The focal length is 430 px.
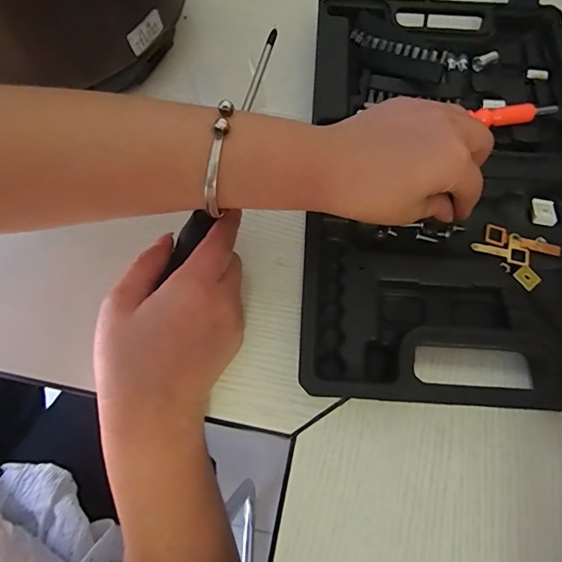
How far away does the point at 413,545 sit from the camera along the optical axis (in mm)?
246

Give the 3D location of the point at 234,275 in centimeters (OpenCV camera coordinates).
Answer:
(-2.7, -0.4, 25.6)

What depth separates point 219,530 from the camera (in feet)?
0.86

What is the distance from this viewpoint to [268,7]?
0.40 metres

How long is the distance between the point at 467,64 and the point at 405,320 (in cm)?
23.7

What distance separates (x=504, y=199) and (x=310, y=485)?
23.3 cm

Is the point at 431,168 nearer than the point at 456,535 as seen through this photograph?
Yes

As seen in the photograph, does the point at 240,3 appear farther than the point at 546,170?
Yes

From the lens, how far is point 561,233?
29.9 cm

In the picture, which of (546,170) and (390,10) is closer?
(546,170)

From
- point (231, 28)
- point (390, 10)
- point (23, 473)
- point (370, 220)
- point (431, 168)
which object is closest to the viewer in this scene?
point (431, 168)

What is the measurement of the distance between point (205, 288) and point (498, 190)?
0.21 m

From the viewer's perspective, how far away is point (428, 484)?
0.26 m

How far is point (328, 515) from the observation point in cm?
25.3

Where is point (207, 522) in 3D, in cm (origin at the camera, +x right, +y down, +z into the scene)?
(-4.0, 13.2, 24.8)

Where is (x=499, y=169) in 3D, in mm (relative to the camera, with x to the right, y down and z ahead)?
(155, -79, 296)

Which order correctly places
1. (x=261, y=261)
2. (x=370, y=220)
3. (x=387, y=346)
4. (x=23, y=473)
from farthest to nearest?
(x=23, y=473) → (x=261, y=261) → (x=387, y=346) → (x=370, y=220)

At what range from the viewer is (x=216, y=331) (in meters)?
0.24

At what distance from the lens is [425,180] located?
0.22m

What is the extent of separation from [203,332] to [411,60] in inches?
10.53

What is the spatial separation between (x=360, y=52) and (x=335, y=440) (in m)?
0.30

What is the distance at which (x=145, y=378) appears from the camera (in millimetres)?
224

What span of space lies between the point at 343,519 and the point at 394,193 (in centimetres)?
18.5
